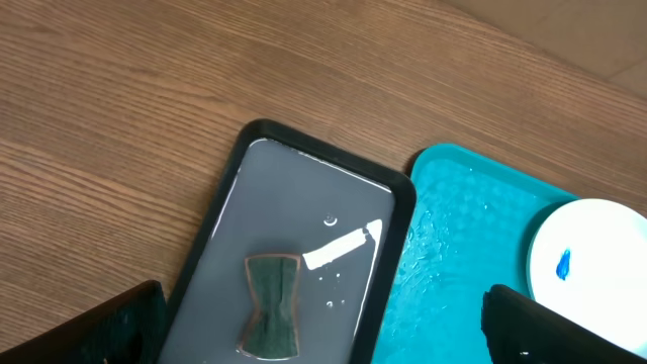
I'm wondering how far the spot at pixel (434, 301) is from the spot at pixel (562, 100). Use cm. A rough figure will do.
Answer: 34
What's the distance to the spot at pixel (546, 204) from the camera position (cm)? A rough figure will do.
Answer: 41
How far does the camera sit from the spot at pixel (434, 301) (cm)? A rough figure will do.
Answer: 35
Give me the depth of the spot at pixel (562, 100). Use cm. A rough figure will do.
Answer: 45
Could you estimate how far the spot at pixel (242, 336) is from the camera (cm)? A rough figure will do.
Answer: 31
